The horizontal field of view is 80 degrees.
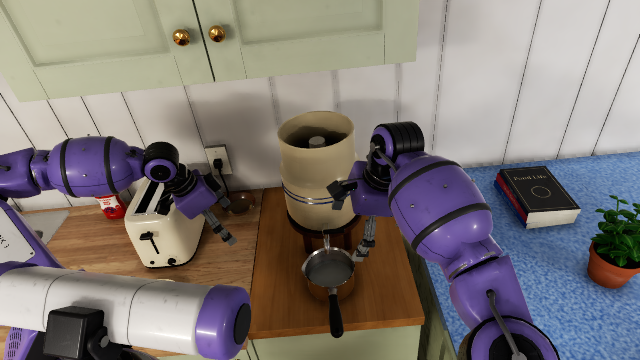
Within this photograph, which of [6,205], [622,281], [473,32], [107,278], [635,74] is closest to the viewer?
[107,278]

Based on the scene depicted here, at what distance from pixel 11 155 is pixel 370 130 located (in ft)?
3.199

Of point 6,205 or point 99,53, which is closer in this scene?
point 6,205

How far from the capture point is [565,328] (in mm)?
910

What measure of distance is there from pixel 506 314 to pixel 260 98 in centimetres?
98.6

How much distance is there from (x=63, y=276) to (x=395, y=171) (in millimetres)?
454

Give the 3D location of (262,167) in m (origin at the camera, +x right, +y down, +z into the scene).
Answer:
(-0.210, -0.046, 1.404)

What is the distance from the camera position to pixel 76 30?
0.783 m

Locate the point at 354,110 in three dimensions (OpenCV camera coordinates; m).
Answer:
(0.115, -0.231, 1.280)

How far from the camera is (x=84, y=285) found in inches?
17.23

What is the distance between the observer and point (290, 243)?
121.7cm

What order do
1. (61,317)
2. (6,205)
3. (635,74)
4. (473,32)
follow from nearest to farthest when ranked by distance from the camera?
(61,317)
(6,205)
(473,32)
(635,74)

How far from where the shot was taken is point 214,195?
876mm

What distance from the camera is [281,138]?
102.0 cm

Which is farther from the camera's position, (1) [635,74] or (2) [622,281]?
(1) [635,74]

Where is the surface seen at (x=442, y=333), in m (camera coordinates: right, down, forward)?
(0.322, 0.404, 1.013)

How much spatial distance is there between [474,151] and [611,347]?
724 millimetres

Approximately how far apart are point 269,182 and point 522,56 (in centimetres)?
94.1

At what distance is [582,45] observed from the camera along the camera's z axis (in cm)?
117.7

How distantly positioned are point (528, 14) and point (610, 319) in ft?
2.760

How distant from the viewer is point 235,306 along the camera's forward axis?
414 millimetres

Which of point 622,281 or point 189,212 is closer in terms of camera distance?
point 189,212

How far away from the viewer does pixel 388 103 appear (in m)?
1.269
